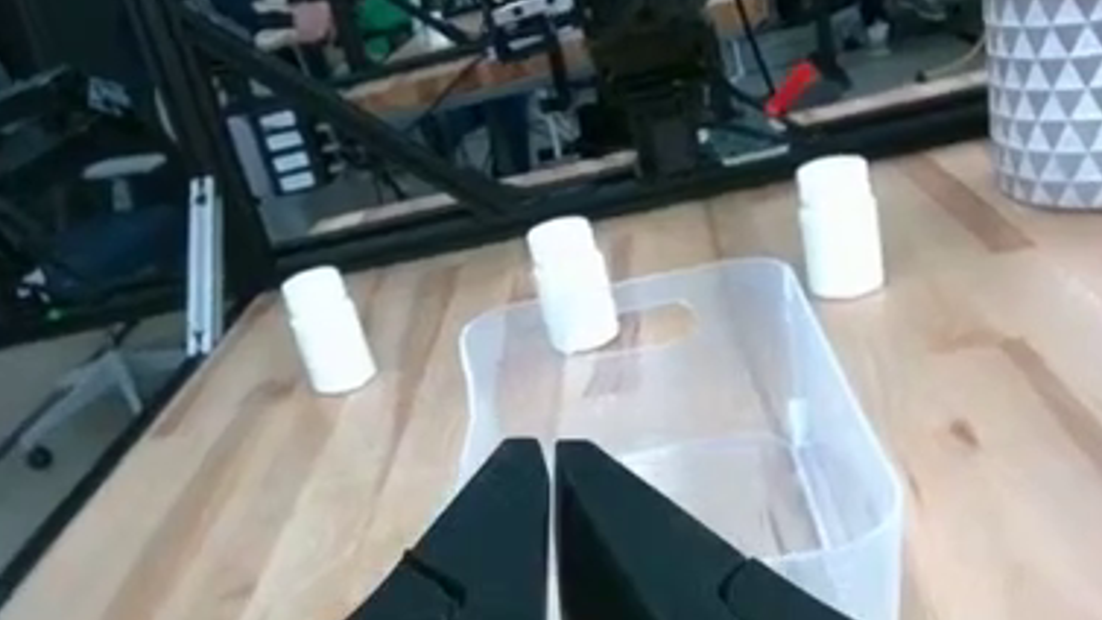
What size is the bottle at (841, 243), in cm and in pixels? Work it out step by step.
Actual size ~ 7.6 cm
Endpoints: (831, 156), (848, 295)
Size in pixels = sqrt((848 - 831)**2 + (295 - 156)**2) = 140 px
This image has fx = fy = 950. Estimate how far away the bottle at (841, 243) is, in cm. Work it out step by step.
Distance = focal length * actual size / size in pixels = 950 * 7.6 / 140 = 51.6 cm
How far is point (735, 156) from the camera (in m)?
0.727
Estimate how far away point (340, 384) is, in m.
0.593
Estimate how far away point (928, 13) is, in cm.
321.6
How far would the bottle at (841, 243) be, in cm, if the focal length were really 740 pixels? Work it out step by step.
Distance = focal length * actual size / size in pixels = 740 * 7.6 / 140 = 40.2 cm
